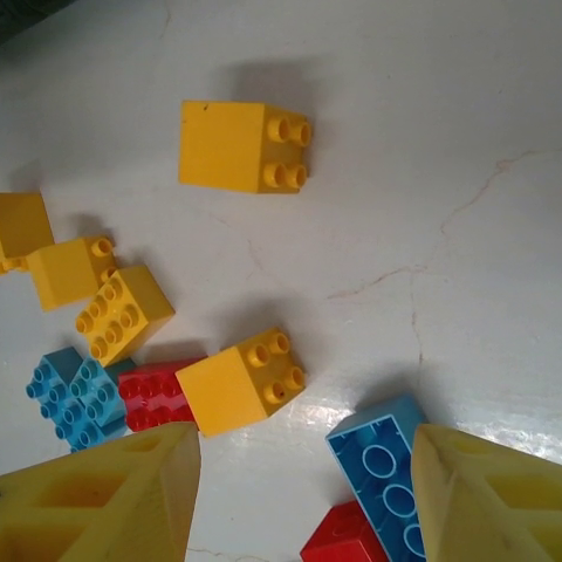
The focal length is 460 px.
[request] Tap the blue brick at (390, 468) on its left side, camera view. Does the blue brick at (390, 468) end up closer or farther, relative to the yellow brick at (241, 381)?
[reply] farther
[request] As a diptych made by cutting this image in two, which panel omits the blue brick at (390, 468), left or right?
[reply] left
